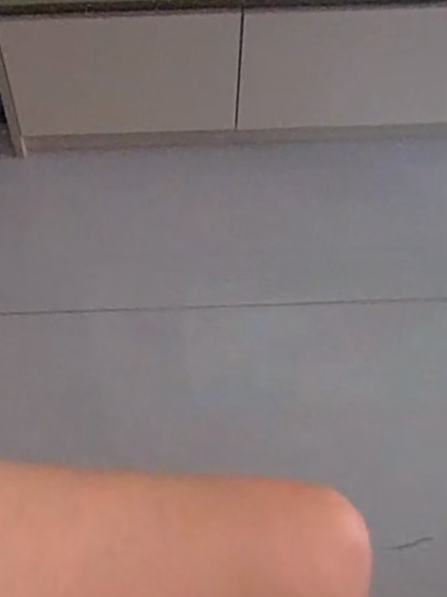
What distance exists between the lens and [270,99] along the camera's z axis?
1.192 meters

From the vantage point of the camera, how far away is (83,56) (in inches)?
42.39

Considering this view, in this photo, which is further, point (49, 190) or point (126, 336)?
point (49, 190)

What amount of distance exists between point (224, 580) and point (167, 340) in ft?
2.139

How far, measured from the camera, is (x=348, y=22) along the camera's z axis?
41.39 inches

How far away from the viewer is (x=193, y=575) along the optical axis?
1.394 ft

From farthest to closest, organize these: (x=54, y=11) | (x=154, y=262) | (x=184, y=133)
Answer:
(x=154, y=262) > (x=184, y=133) > (x=54, y=11)

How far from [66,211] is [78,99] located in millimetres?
229

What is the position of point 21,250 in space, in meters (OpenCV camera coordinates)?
(-0.400, -0.095, 1.340)

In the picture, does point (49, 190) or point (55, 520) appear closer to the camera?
point (55, 520)

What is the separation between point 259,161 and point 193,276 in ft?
0.868

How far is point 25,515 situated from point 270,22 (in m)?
0.870

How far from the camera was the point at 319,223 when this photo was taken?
4.400 ft

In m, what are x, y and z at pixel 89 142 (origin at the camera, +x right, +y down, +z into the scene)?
(-0.244, -0.283, 1.219)

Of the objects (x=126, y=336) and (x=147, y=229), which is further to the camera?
(x=147, y=229)

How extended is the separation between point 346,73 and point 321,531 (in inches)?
34.52

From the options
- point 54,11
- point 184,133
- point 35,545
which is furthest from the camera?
point 184,133

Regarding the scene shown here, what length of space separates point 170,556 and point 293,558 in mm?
80

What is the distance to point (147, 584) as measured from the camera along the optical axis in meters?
0.415

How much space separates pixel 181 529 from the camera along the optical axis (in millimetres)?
430

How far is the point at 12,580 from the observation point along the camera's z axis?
1.263ft

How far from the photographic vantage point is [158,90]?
3.777 ft

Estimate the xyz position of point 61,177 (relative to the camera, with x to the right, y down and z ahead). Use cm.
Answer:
(-30.5, -22.6, 126.2)
